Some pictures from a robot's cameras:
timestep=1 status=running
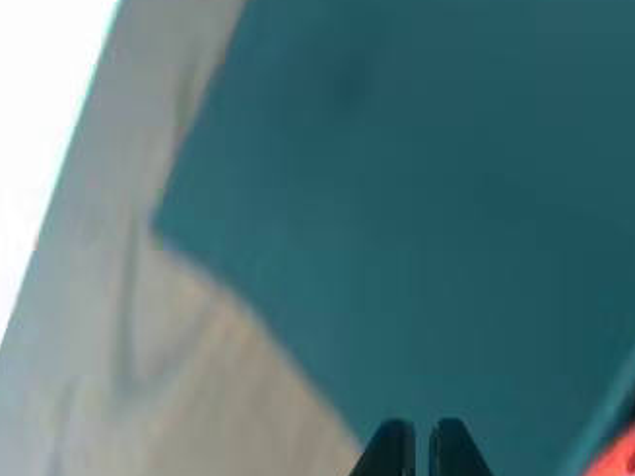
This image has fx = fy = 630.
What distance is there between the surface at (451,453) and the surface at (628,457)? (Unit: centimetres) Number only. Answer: 12.2
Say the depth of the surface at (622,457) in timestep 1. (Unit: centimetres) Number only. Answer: 17.0
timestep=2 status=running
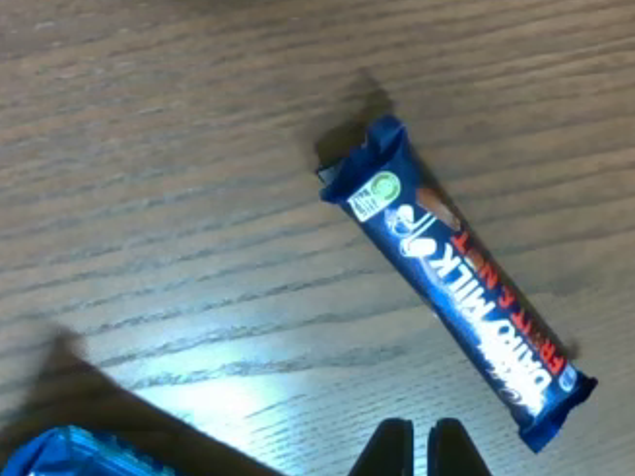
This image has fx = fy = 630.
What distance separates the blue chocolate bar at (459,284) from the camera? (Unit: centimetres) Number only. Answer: 22.7
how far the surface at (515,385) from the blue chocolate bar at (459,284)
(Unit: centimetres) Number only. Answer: 5.1
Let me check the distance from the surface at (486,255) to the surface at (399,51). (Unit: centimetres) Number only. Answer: 8.6
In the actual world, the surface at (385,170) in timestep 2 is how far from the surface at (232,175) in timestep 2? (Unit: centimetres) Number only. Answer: 5.5
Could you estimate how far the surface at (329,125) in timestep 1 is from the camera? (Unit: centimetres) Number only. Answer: 29.1
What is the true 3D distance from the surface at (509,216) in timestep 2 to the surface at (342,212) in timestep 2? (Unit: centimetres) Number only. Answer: 6.7
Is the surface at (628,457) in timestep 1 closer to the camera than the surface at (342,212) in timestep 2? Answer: yes
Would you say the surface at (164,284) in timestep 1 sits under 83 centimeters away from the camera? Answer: yes
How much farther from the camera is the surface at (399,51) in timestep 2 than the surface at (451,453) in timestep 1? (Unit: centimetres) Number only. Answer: 15.0
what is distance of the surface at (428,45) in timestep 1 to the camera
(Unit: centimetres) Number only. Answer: 26.3
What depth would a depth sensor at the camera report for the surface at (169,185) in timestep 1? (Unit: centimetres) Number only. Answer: 34.3
